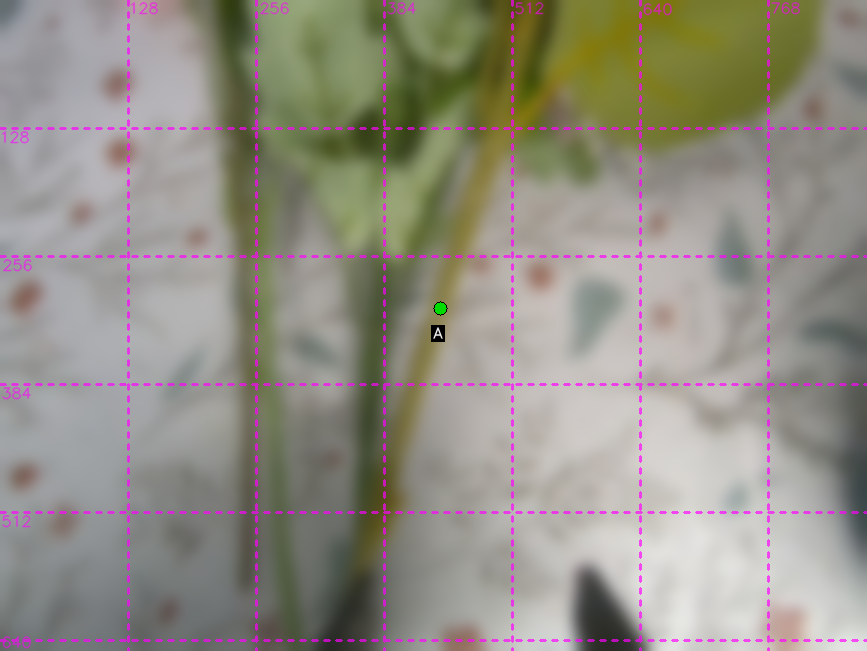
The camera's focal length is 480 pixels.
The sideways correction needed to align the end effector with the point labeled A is 9 mm left.
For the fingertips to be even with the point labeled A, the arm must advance 77 mm.
